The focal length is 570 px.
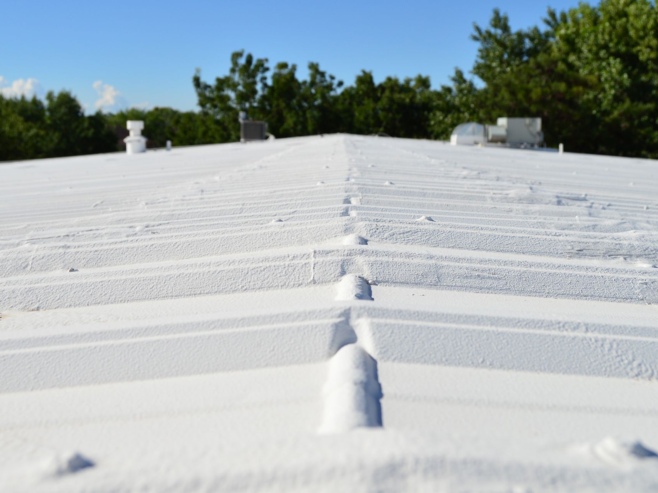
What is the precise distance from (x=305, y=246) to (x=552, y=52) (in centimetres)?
2684

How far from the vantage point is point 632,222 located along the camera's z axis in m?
2.69

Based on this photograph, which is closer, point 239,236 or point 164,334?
point 164,334

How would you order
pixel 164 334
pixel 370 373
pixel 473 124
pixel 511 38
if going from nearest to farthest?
pixel 370 373 < pixel 164 334 < pixel 473 124 < pixel 511 38

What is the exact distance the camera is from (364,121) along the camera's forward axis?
107ft

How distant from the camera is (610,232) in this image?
242cm

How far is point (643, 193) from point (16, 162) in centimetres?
1196

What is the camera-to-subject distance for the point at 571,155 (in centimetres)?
949

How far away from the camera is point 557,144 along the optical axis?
901 inches

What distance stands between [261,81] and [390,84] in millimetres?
8898

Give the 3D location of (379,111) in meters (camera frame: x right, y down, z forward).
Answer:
(2.86, -7.69, 32.43)

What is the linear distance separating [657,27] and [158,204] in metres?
24.1

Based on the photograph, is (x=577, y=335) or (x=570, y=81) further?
(x=570, y=81)

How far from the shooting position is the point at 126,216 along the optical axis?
2897 millimetres

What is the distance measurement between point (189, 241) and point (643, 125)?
23651mm

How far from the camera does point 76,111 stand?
3738 centimetres

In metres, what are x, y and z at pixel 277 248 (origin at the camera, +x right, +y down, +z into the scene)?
(-0.18, 0.01, 2.04)

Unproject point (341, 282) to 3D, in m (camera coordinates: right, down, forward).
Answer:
(0.04, 0.10, 1.61)

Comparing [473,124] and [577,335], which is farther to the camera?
[473,124]

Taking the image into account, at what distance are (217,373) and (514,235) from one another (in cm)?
143

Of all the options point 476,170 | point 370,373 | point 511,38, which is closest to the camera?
point 370,373

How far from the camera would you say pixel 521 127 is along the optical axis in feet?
46.2

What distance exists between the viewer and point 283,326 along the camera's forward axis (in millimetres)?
1326
